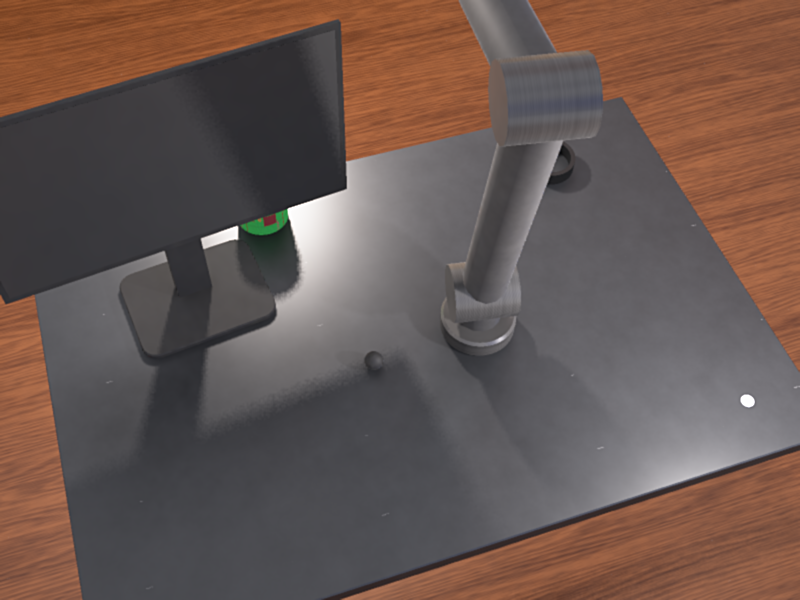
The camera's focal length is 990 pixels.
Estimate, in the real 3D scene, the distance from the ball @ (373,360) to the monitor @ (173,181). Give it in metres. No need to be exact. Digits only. 0.4
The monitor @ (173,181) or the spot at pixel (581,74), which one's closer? spot at pixel (581,74)
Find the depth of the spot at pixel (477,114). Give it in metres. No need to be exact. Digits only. 3.1
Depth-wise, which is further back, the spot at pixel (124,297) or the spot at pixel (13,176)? spot at pixel (124,297)
